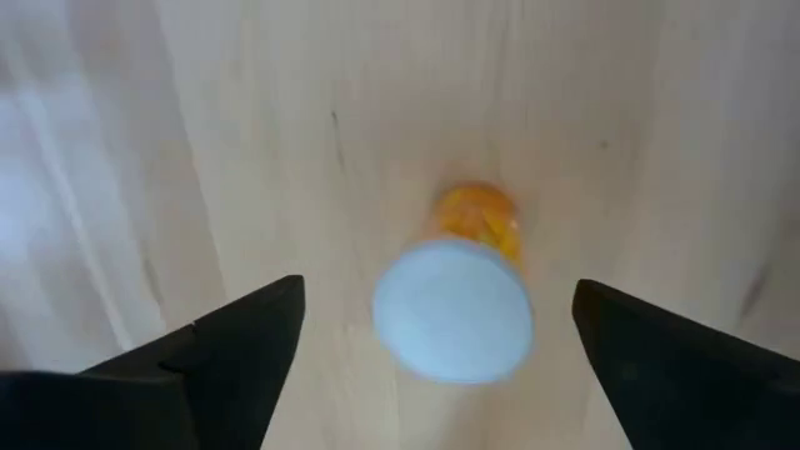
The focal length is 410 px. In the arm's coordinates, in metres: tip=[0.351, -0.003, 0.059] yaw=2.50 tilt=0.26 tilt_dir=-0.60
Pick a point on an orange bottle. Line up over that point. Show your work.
Orange bottle: pixel (456, 300)
Spot straight below the gripper: (440, 299)
Error right in the image ≈ 0.005 m
Error up in the image ≈ 0.001 m
Image right, in the arm's axes = (cos(yaw), sin(yaw)) = (cos(2.50), sin(2.50)) = (-0.801, 0.598)
Image up, in the arm's axes = (-sin(yaw), cos(yaw)) = (-0.598, -0.801)
Move = error right × image right + error up × image up = 0.005 × (-0.801, 0.598) + 0.001 × (-0.598, -0.801) = (-0.005, 0.002) m
Goal = tip + move = (0.351, -0.003) + (-0.005, 0.002) = (0.346, -0.001) m
Distance to move = √((-0.005)² + 0.002²) = 0.005 m
Lined up already (within 0.02 m)? 0.005 < 0.02, so yes
